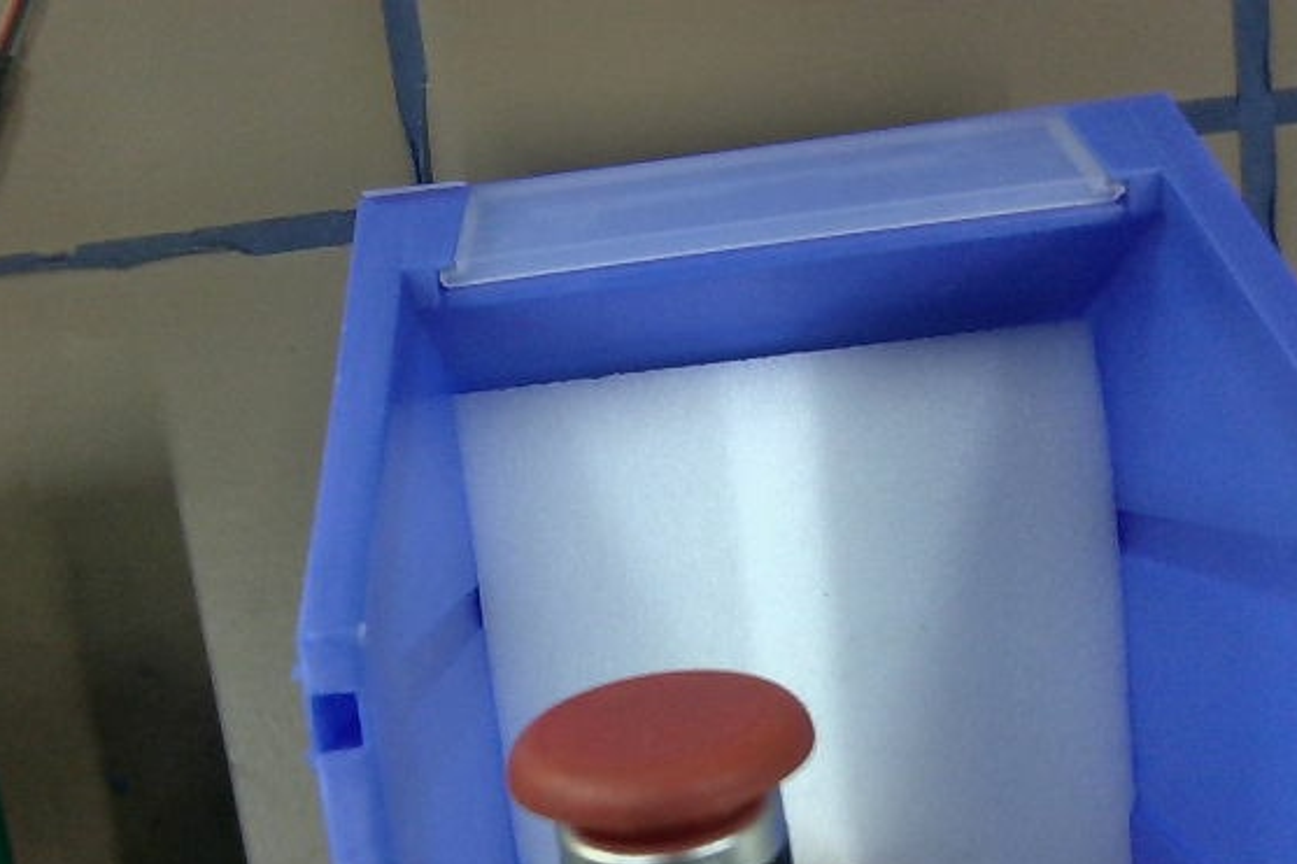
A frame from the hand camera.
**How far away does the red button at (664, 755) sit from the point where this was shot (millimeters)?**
approximately 144 millimeters

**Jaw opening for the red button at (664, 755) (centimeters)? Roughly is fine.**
approximately 4 centimeters

